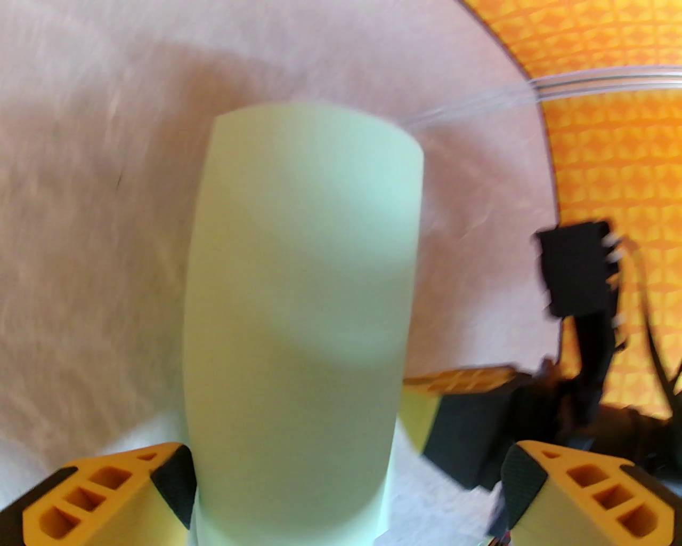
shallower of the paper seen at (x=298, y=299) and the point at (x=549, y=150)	the paper seen at (x=298, y=299)
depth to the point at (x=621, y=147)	0.44 m
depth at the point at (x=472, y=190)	0.27 m
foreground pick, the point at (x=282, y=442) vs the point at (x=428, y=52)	the point at (x=282, y=442)
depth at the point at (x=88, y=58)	0.08 m
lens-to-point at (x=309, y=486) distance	0.08 m
